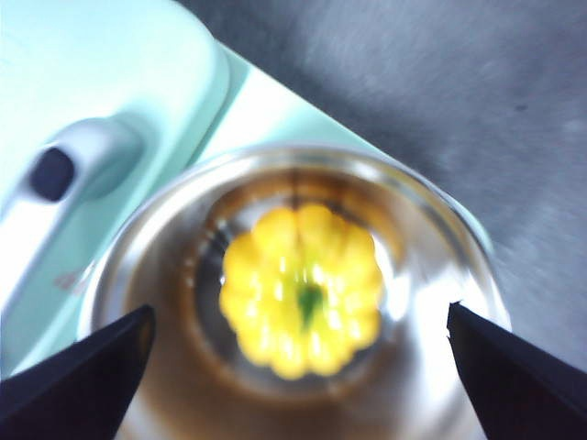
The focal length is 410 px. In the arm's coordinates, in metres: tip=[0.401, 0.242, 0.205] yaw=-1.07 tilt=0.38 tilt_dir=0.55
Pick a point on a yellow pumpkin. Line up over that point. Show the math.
Yellow pumpkin: pixel (301, 291)
Going straight down, the gripper lands at: (305, 286)
Gap right in the picture: about -0.002 m
Gap up in the picture: about -0.002 m
Picture right, in the arm's axes = (cos(yaw), sin(yaw)) = (cos(-1.07), sin(-1.07)) = (0.480, -0.877)
Picture up, in the arm's axes = (-sin(yaw), cos(yaw)) = (0.877, 0.480)
Move = gap right * picture right + gap up * picture up = -0.002 * (0.480, -0.877) + (-0.002) * (0.877, 0.480) = (-0.003, 0.001) m
New position = tip + move = (0.401, 0.242) + (-0.003, 0.001) = (0.398, 0.243) m
Length of the move = sqrt((-0.003)^2 + 0.001^2) = 0.003 m
Already lined up (within 0.02 m)? 0.003 < 0.02, so yes
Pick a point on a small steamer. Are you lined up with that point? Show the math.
Small steamer: pixel (137, 265)
Going straight down, the gripper lands at: (305, 286)
Gap right in the picture: about -0.063 m
Gap up in the picture: about 0.012 m
Picture right, in the arm's axes = (cos(yaw), sin(yaw)) = (cos(-1.07), sin(-1.07)) = (0.480, -0.877)
Picture up, in the arm's axes = (-sin(yaw), cos(yaw)) = (0.877, 0.480)
Move = gap right * picture right + gap up * picture up = -0.063 * (0.480, -0.877) + 0.012 * (0.877, 0.480) = (-0.020, 0.061) m
New position = tip + move = (0.401, 0.242) + (-0.020, 0.061) = (0.381, 0.303) m
Length of the move = sqrt((-0.020)^2 + 0.061^2) = 0.064 m
Lined up (within 0.02 m)? 0.064 >= 0.02, so no
